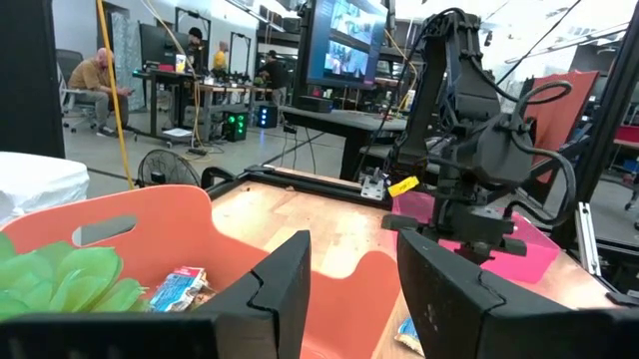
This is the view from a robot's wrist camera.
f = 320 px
Operator: Depth estimate for pixel x=228, y=104, please. Answer in feet. A rough figure will do.
Robot: 16 ft.
Operator: distance from camera to the orange bin at x=131, y=224 (feet)? A rough figure will do.
Robot: 1 ft.
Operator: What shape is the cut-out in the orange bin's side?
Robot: It is a long slot with rounded ends.
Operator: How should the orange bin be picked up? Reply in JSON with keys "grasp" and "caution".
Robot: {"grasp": "Grip the rim or the cut-out handle", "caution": "Keep it level so nothing inside spills out"}
Operator: Which lies at a shorter distance from the camera: pixel x=328, y=55 or pixel x=449, y=30?
Robot: Pixel x=449, y=30.
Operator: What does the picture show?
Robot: A gripper reaches over an orange bin on a wooden tabletop, with a black robot arm and a pink bin across from it and people at desks in the workshop behind.
